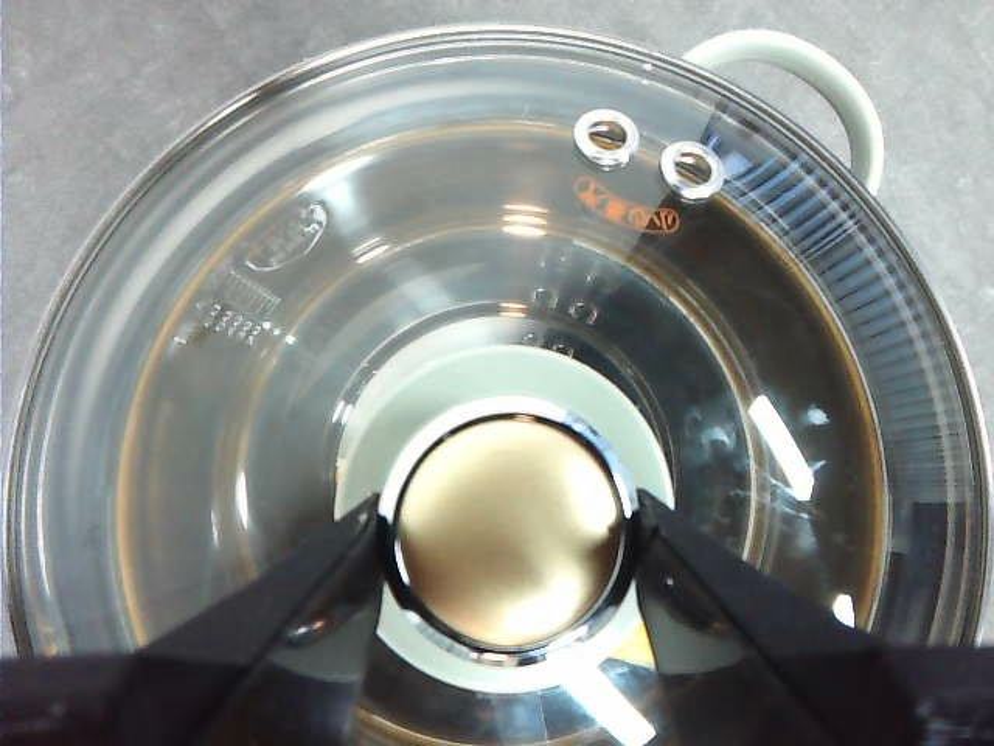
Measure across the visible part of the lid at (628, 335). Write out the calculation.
Real size: about 19.7 cm
Edges: (43, 344), (950, 331)
Size in pixels = sqrt((950 - 43)^2 + (344 - 331)^2) = 907 px
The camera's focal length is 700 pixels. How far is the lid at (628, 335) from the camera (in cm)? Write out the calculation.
Distance from the camera = focal length * real size / size in pixels = 700 * 19.7 / 907 = 15.2 cm
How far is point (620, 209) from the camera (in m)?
0.17
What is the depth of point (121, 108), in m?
0.32
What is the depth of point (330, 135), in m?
0.16
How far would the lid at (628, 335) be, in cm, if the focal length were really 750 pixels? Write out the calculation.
Distance from the camera = focal length * real size / size in pixels = 750 * 19.7 / 907 = 16.3 cm
